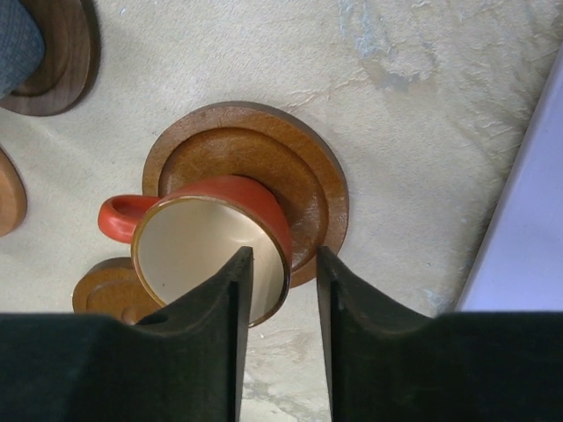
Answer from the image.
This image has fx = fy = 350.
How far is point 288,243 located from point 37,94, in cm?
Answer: 14.6 cm
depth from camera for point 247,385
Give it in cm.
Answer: 27.9 cm
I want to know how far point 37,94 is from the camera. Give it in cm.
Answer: 16.9 cm
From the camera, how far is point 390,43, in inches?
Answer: 5.4 in
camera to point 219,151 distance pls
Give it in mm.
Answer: 167 mm
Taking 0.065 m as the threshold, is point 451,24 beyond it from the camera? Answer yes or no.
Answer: yes
